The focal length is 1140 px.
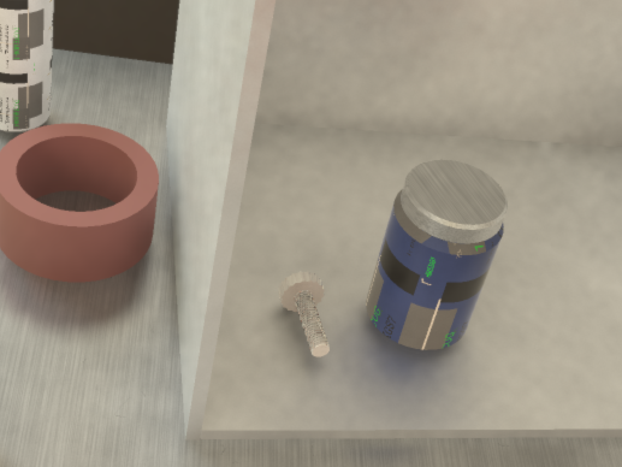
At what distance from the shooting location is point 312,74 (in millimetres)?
853

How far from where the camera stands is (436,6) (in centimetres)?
82.6

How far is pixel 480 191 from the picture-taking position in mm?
682

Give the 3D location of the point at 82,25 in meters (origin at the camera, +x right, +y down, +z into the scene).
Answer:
(-0.254, -0.231, 1.278)

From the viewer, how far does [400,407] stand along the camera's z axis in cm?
69.0

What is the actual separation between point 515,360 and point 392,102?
244 millimetres

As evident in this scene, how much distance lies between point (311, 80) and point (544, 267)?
0.223m

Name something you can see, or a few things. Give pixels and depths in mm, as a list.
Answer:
- bolt (304, 302): 715 mm
- can (12, 33): 771 mm
- jar (436, 254): 667 mm

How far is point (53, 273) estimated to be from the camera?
2.385 feet

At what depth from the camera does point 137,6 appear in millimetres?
1263

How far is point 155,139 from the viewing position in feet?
2.806

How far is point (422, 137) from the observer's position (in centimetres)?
90.2

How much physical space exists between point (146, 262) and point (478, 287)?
0.220 m

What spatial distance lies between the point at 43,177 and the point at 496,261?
0.319 meters

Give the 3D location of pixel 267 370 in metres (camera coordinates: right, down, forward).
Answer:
(-0.026, 0.083, 0.694)
